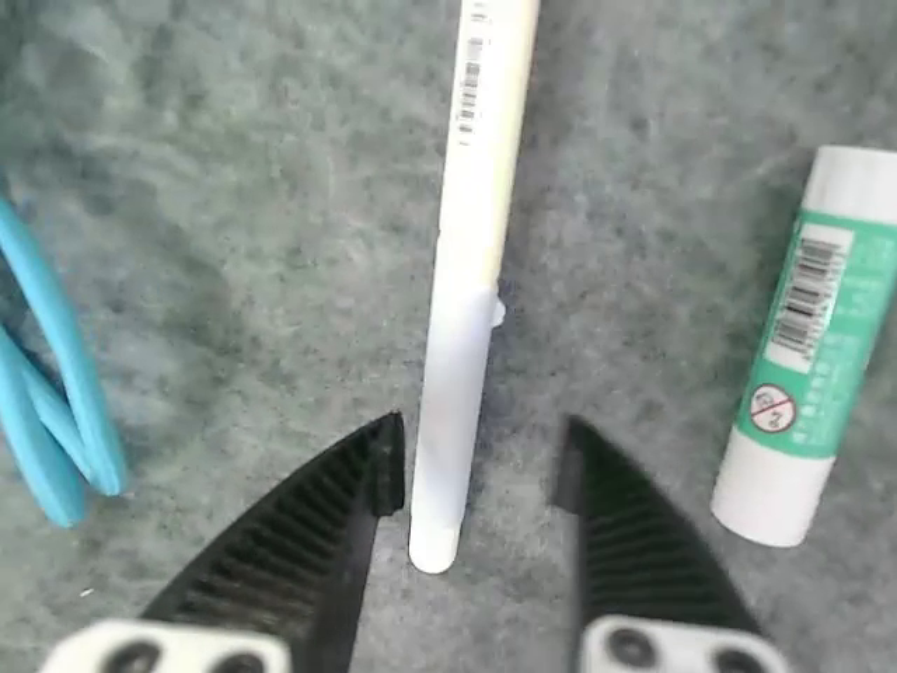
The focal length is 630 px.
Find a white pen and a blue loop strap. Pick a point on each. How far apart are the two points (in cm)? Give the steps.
White pen: at (454, 324), depth ≈ 12.5 cm
Blue loop strap: at (58, 407), depth ≈ 13.6 cm
Difference in the image plane ≈ 8.7 cm
Depth difference = 13.6 − 12.5 = 1.1 cm
Total distance = √(difference in the image plane² + depth difference²) = √(8.7² + 1.1²) = 8.8 cm
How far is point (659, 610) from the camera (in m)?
0.08
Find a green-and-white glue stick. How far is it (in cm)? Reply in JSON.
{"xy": [808, 351], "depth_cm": 12.6}
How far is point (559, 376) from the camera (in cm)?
14.3
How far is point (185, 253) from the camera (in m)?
0.13
